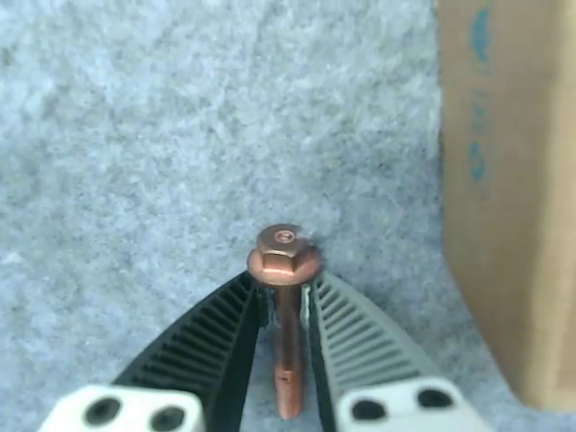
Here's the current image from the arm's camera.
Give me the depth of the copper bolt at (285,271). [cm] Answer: 10.7 cm
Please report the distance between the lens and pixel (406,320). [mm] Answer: 128 mm
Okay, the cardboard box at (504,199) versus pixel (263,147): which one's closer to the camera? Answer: The cardboard box at (504,199)
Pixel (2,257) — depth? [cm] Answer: 12.5 cm
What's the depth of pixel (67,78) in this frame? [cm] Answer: 10.2 cm
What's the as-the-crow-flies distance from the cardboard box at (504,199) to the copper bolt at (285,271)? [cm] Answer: 5.7 cm
